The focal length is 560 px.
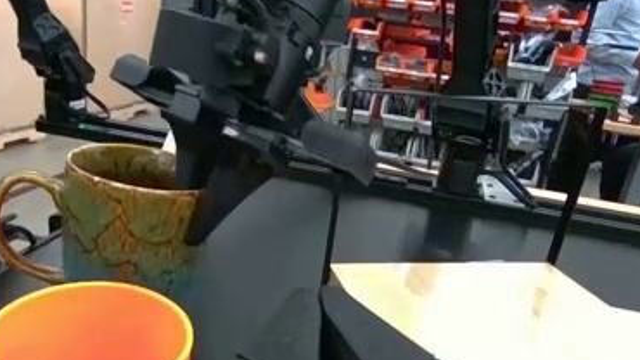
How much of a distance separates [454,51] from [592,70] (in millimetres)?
2058

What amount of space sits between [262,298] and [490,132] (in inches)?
15.76

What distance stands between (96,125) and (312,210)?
403 millimetres

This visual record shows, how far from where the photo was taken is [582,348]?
1.210ft

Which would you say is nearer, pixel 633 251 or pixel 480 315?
pixel 480 315

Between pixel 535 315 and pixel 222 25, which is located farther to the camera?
pixel 535 315

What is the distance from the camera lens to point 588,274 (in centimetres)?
60.1

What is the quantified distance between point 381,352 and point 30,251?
18.82 inches

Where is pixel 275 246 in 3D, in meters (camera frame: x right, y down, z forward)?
(-0.045, 0.067, 0.559)

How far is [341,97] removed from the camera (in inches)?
101.14

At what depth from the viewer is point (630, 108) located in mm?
2514

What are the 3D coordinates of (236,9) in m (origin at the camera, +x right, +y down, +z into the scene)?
(-0.052, -0.104, 0.346)

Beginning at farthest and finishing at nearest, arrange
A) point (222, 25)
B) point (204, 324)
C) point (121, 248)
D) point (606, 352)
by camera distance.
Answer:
1. point (204, 324)
2. point (606, 352)
3. point (121, 248)
4. point (222, 25)

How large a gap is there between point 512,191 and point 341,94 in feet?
5.965

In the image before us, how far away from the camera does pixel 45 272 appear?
0.390m

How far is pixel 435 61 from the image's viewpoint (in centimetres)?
239.4

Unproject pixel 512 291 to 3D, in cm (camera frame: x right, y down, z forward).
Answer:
(14.4, 8.5, 43.5)

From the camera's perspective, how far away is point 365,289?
40.3cm

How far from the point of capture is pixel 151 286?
13.74 inches

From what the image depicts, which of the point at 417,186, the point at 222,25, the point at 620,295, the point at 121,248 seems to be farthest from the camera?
the point at 417,186

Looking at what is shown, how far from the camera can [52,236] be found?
50.2cm

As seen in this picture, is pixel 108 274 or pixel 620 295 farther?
pixel 620 295

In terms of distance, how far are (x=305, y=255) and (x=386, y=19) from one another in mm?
2021
